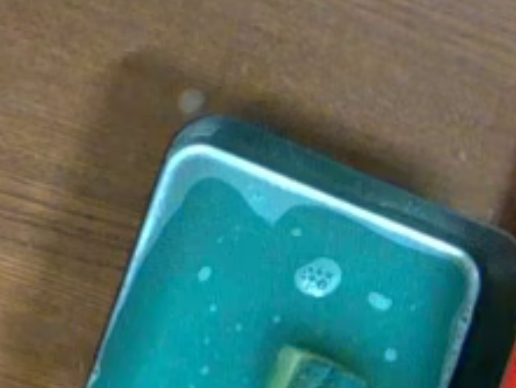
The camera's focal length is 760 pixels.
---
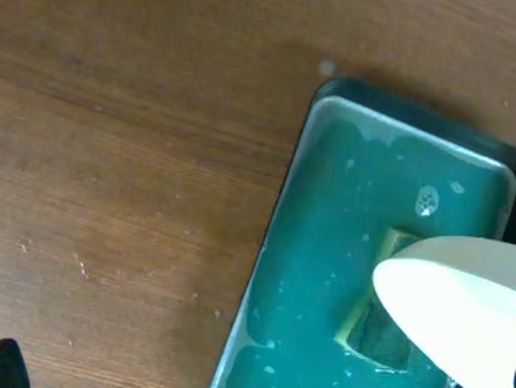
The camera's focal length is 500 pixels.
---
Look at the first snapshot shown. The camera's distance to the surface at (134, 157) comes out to 37.5 cm.
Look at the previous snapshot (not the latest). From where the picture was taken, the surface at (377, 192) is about 39.3 cm away.
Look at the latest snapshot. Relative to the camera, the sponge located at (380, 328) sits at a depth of 36.3 cm.
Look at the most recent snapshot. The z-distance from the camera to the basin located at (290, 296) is 36.1 cm.
